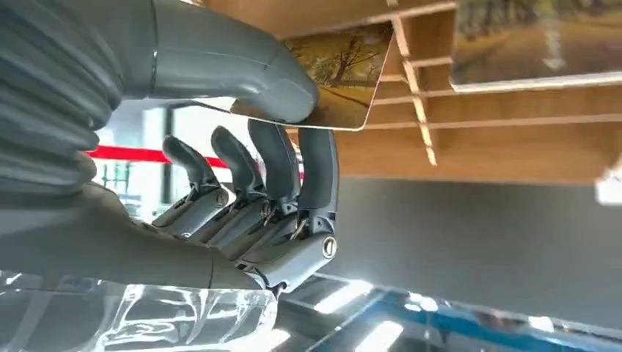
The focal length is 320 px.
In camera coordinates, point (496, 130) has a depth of 21.6 cm.
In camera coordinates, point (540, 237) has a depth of 25.0 cm.
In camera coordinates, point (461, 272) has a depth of 26.8 cm.
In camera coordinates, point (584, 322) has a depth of 22.4 cm.
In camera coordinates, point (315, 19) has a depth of 14.7 cm.
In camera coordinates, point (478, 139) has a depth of 22.0 cm.
